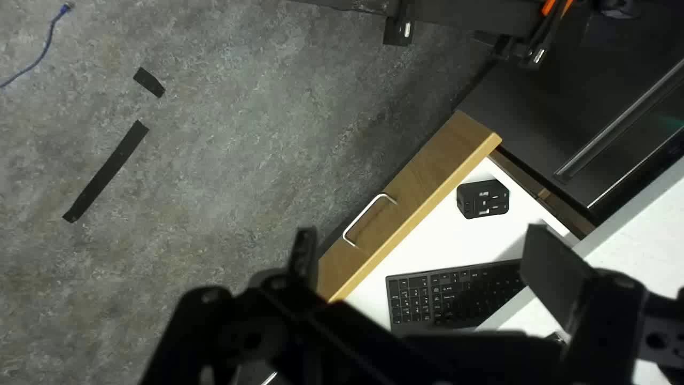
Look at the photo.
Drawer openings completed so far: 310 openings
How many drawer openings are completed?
310 openings
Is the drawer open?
Yes, it's open.
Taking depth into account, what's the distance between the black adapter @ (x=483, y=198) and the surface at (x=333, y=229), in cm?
93 centimeters
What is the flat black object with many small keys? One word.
Keyboard
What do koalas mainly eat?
Koalas mainly eat eucalyptus leaves.
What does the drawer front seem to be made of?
The drawer front seems to be made of wood.
